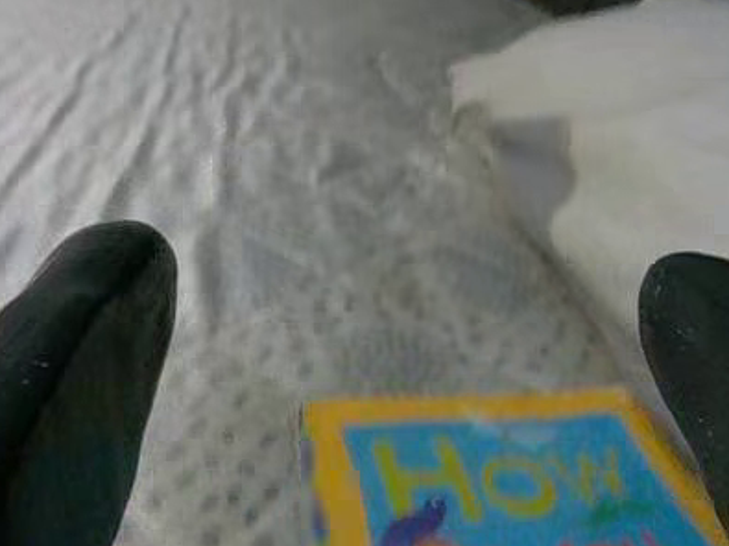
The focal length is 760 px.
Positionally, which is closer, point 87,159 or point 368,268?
point 368,268

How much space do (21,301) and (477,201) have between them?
0.513 m

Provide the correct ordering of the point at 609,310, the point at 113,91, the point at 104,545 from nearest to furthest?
the point at 104,545, the point at 609,310, the point at 113,91

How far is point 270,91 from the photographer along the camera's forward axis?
74.2 cm

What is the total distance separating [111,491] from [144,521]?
0.222 m

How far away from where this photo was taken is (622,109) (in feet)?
1.366

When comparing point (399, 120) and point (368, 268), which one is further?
point (399, 120)

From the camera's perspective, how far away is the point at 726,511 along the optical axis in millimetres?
87

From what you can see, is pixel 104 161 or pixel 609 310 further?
pixel 104 161

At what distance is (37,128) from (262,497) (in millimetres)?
429

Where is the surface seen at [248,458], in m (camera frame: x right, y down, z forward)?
(-0.049, 0.078, 0.321)

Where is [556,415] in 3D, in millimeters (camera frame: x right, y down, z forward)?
(91, 68, 362)

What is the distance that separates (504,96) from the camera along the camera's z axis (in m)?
0.545

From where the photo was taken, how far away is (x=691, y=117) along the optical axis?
0.372 m

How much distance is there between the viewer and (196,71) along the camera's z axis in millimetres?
777

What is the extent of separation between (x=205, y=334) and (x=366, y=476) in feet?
0.410

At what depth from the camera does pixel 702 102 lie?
0.377 metres

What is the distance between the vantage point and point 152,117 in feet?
2.132

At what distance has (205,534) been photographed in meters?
0.285

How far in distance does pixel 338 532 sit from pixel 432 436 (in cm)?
7.0

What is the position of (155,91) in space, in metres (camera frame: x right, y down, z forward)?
(-0.200, -0.174, 0.707)

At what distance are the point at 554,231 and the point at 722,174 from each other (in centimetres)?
10.6

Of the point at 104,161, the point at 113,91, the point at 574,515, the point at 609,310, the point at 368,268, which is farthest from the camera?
the point at 113,91
